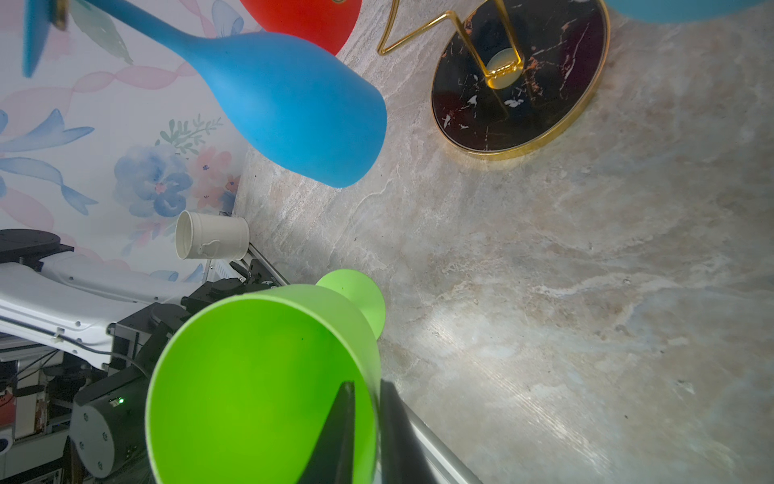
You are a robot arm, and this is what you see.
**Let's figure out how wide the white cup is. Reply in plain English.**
Roughly 0.084 m.

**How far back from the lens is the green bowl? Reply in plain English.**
Roughly 0.132 m from the viewpoint.

